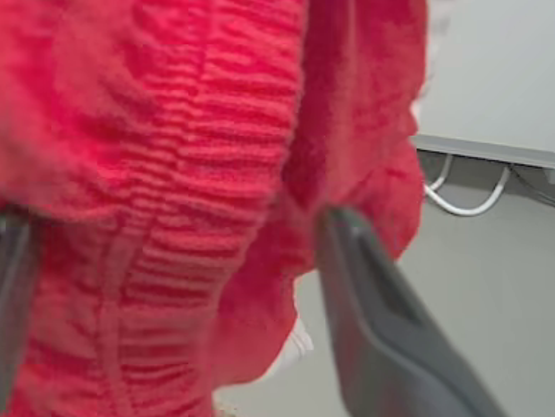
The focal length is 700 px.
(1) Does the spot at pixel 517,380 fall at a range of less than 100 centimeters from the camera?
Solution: Yes
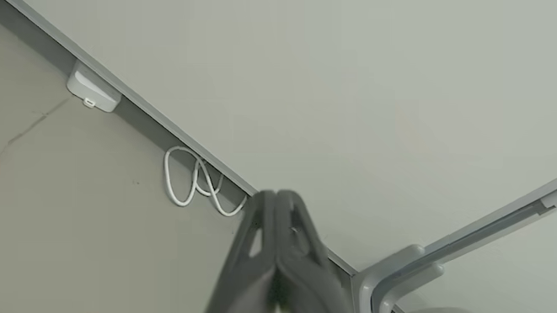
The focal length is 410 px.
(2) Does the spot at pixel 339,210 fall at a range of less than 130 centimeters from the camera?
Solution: Yes
